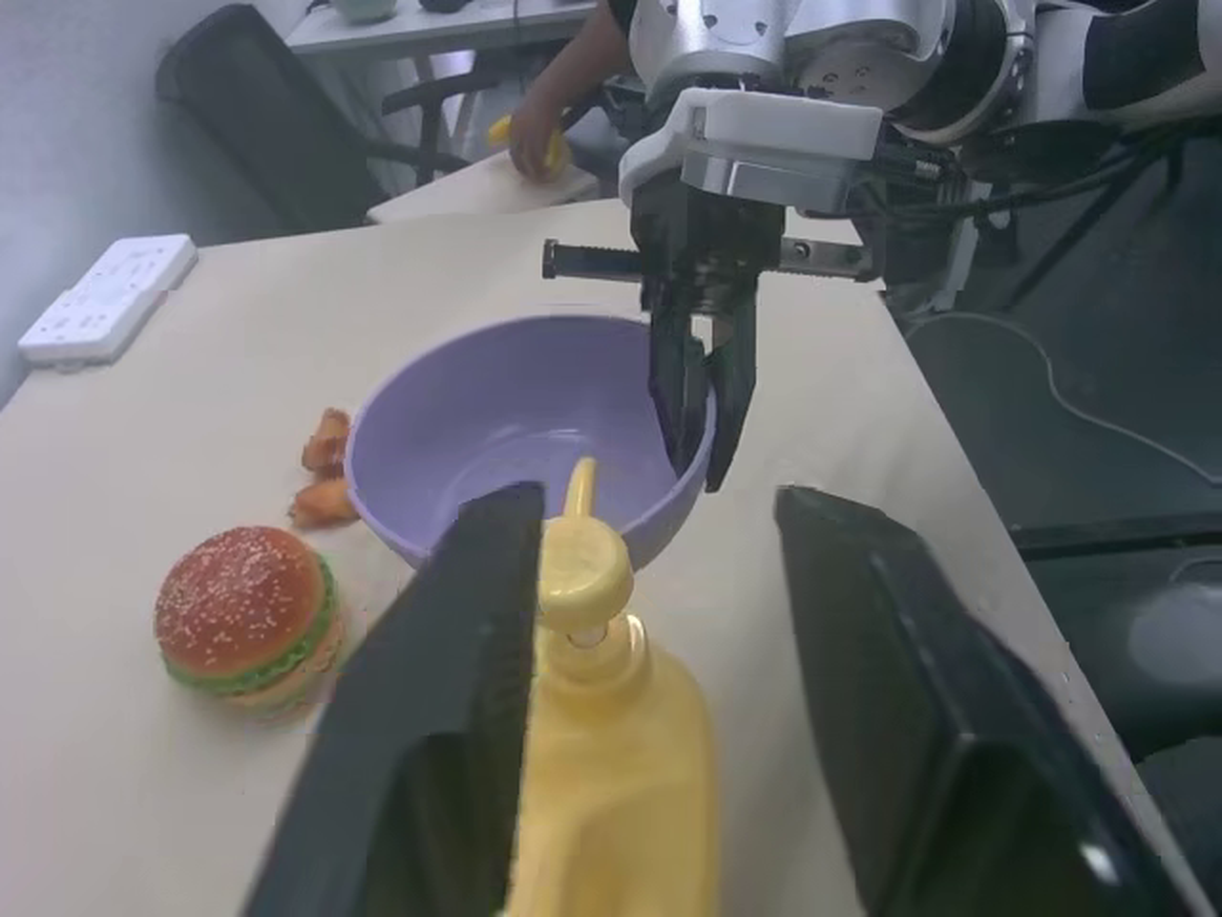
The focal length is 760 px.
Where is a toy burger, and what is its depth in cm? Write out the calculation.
Position in the image: (239, 616)
Edges: (216, 697), (289, 533)
Span in the image = √((289 - 216)² + (697 - 533)²) = 180 px
Actual span ≈ 8.9 cm
Distance from the camera = focal length × actual span / span in the image = 760 × 8.9 / 180 = 37.6 cm
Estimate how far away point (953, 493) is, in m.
0.438
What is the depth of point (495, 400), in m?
0.313
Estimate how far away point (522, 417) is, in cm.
31.6
